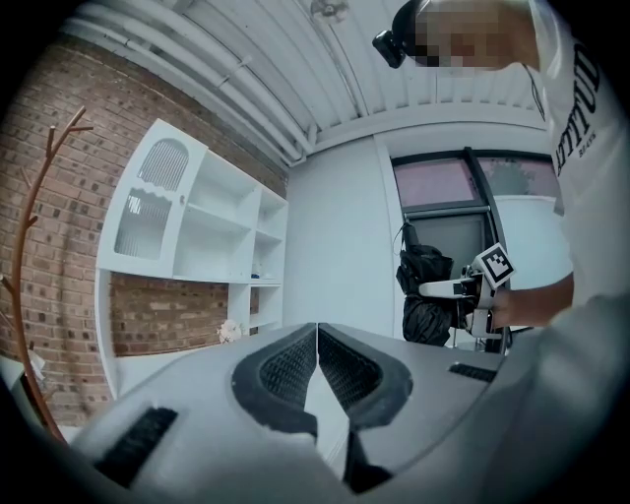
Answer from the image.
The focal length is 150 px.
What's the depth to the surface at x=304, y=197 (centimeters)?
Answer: Approximately 152.7cm.
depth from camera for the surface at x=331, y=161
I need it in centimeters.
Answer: Approximately 146.3cm.
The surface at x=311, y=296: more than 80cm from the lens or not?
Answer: Yep.
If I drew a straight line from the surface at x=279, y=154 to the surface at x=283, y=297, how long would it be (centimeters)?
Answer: Approximately 146.2cm.
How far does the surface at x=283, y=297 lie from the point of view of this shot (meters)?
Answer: Approximately 1.406m.
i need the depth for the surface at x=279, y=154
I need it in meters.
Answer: Approximately 1.350m.
